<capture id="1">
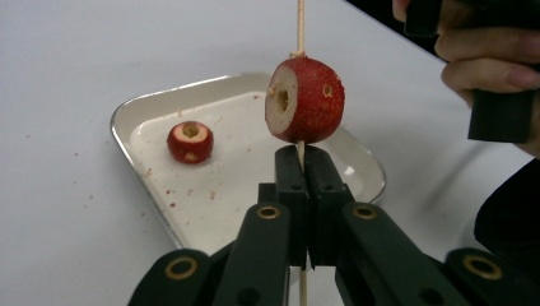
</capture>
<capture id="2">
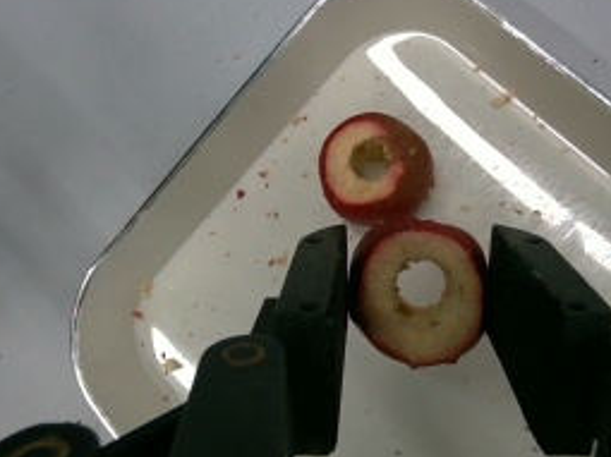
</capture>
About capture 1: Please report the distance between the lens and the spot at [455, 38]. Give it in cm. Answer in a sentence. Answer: It's roughly 14.3cm from the lens.
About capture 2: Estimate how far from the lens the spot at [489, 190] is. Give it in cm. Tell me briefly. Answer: 13.2cm.
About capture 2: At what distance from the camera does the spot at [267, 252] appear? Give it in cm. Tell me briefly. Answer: Maybe 15.5cm.
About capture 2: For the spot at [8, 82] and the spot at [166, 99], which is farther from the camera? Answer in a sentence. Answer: I'd go with the spot at [8, 82].
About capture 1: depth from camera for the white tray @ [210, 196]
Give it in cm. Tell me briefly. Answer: 17.0cm.
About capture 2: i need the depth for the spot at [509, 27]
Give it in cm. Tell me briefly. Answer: Somewhere near 11.9cm.
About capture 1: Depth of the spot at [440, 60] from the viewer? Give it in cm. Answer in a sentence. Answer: I'd say 44.7cm.
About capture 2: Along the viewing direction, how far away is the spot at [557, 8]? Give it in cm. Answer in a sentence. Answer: That's 13.2cm.
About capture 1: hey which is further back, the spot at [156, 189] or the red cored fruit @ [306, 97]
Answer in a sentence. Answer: I think the spot at [156, 189].
